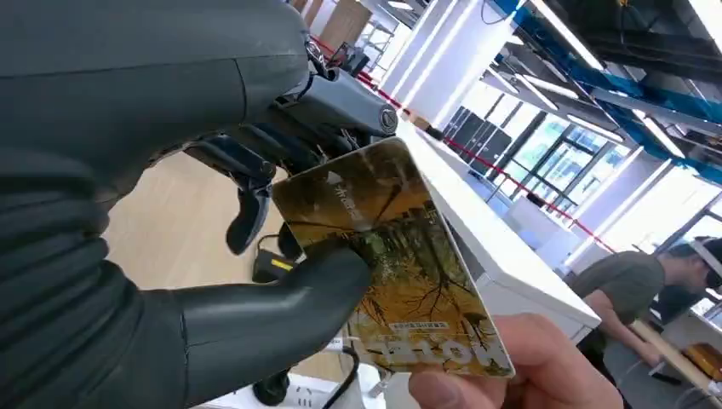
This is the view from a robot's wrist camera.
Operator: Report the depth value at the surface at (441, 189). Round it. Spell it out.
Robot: fifty-nine centimetres
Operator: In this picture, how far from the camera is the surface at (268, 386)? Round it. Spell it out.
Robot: thirty-six centimetres
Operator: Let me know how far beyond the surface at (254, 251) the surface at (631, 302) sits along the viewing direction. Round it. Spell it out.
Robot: one hundred seven centimetres
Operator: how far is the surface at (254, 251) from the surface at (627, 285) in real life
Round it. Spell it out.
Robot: one hundred seventy-nine centimetres
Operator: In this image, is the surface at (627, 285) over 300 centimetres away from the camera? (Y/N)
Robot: N
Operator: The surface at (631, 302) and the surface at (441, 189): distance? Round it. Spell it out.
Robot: one hundred sixty-three centimetres
